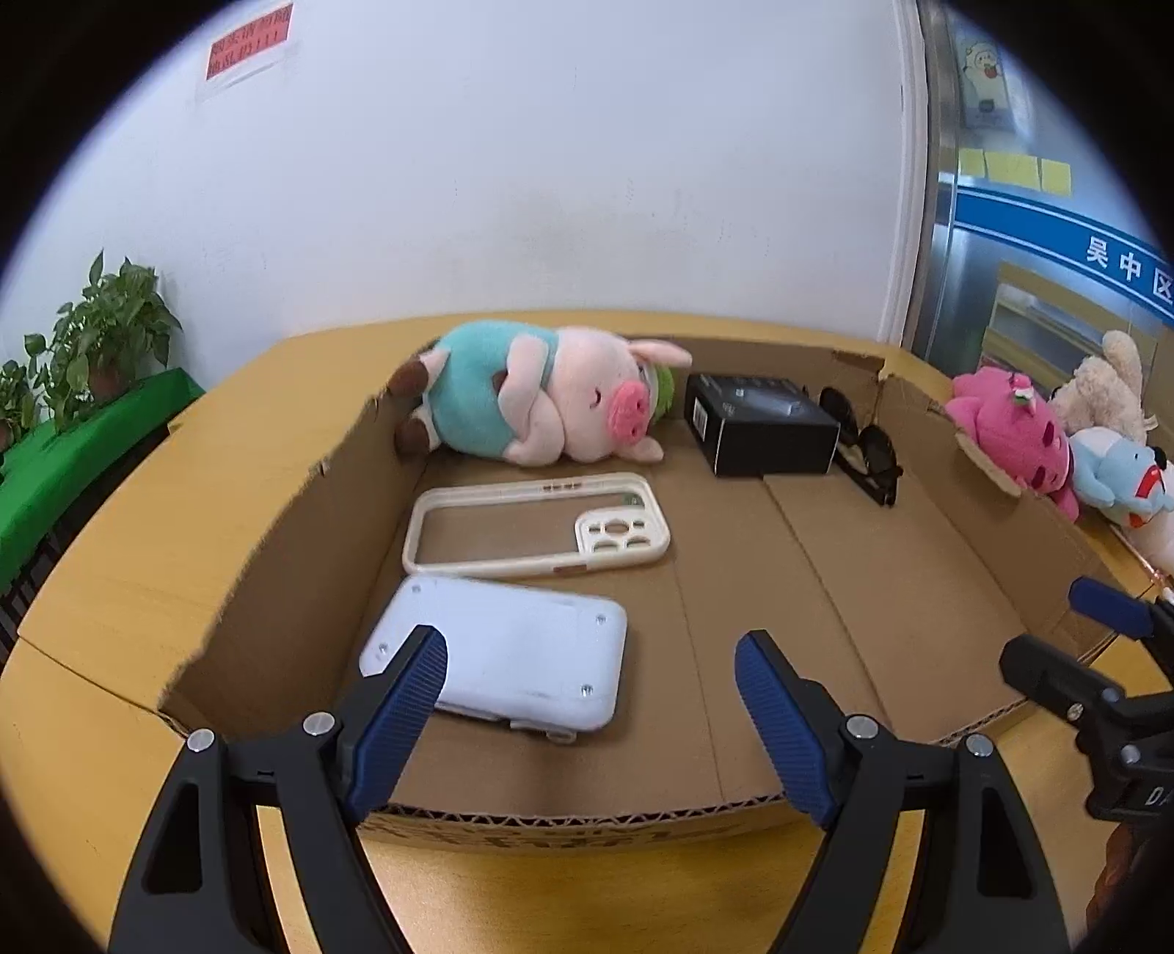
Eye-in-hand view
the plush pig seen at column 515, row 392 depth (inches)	10.9
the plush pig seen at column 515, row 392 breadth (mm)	96
